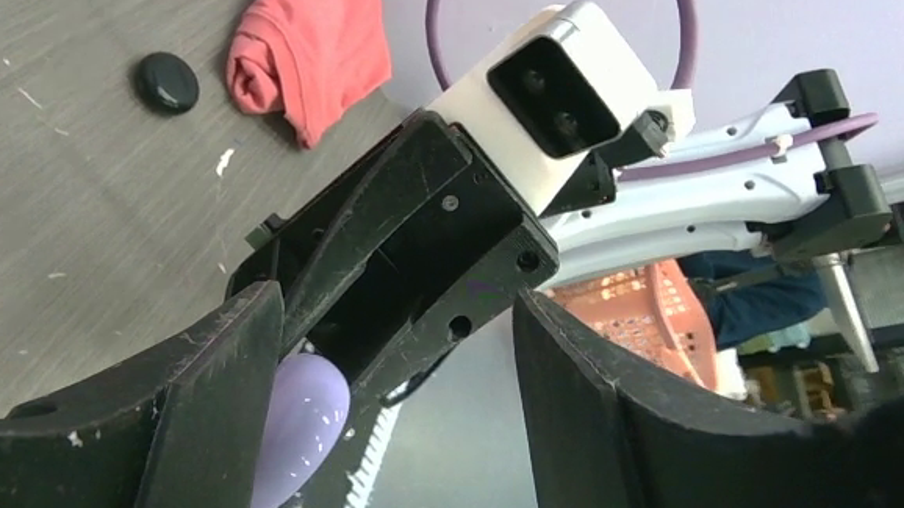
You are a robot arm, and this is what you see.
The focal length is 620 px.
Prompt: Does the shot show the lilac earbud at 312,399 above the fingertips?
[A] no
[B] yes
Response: [A] no

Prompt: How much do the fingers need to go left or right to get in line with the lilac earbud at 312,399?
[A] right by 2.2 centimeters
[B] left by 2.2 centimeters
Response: [B] left by 2.2 centimeters

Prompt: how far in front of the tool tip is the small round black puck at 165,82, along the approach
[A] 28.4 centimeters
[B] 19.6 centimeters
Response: [A] 28.4 centimeters

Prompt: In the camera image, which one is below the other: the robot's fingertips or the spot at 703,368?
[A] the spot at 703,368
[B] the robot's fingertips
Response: [A] the spot at 703,368

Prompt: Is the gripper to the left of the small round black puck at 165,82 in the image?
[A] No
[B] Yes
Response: [A] No

